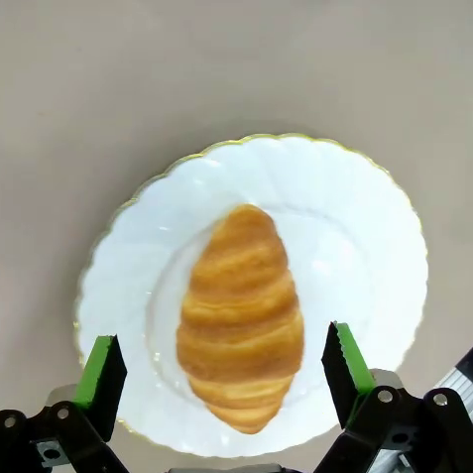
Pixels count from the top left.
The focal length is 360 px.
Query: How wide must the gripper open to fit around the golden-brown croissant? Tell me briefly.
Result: It's about 0.065 meters across.
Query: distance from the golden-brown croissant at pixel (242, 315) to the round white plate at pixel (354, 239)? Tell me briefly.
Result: Around 0.085 meters, point to point.
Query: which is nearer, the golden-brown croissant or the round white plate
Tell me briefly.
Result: The golden-brown croissant is closest.
